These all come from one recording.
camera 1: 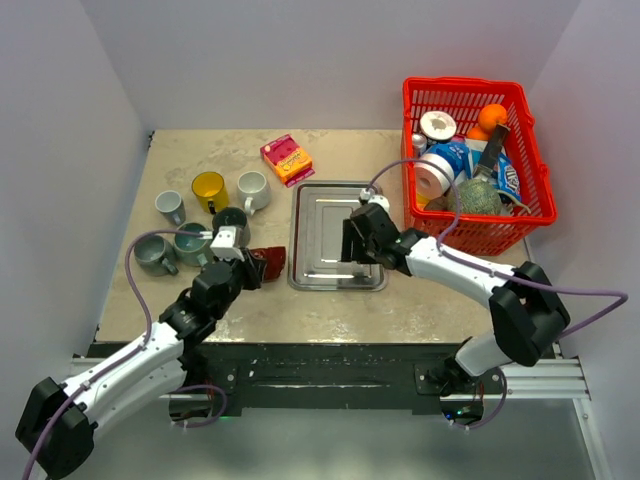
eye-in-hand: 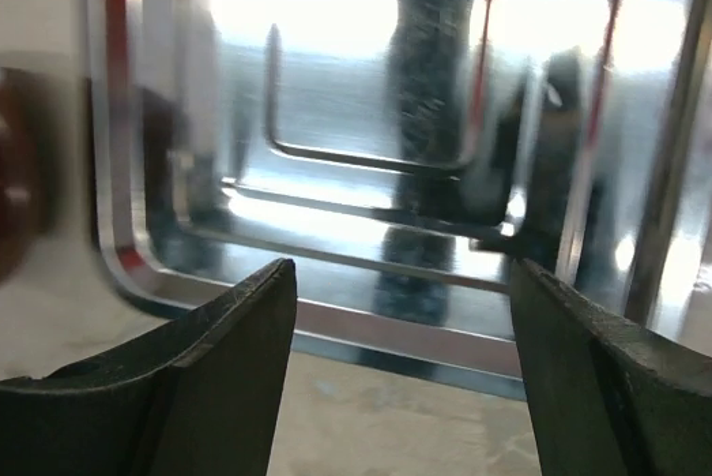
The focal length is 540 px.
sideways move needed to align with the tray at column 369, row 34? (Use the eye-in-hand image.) Lining my fingers up with the tray at column 369, row 34 takes a sideways move of 1.3 cm to the left.
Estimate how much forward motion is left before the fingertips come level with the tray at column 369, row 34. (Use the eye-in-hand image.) Along the gripper's pointing direction, the tray at column 369, row 34 lies ahead of the fingertips by 10.4 cm.
